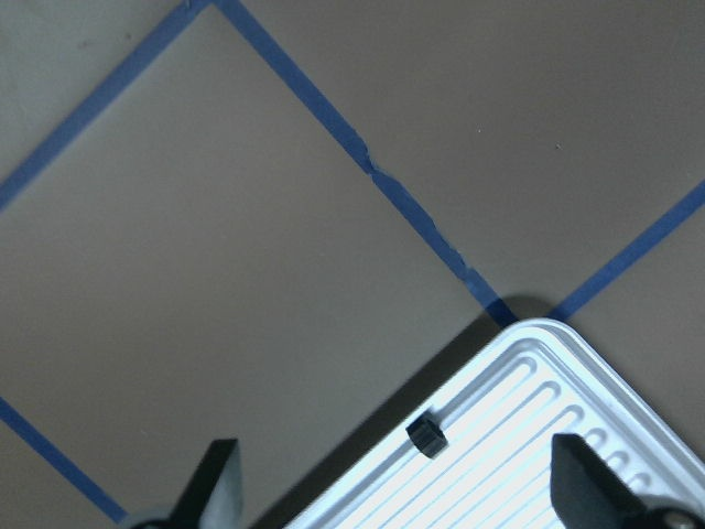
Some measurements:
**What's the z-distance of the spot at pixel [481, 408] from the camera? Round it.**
Roughly 28 centimetres.

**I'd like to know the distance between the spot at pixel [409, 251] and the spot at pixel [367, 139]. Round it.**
About 6 centimetres, straight-line.

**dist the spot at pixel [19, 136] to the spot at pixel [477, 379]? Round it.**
It comes to 27 centimetres.

